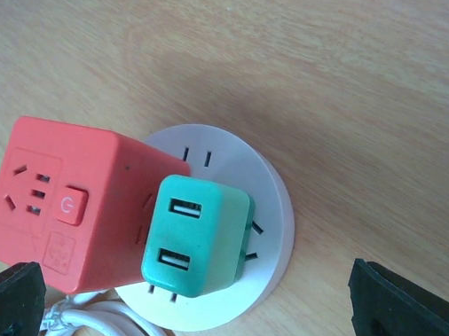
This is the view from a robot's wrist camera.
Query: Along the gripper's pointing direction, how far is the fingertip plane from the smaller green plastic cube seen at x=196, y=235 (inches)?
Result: Estimated 0.9 inches.
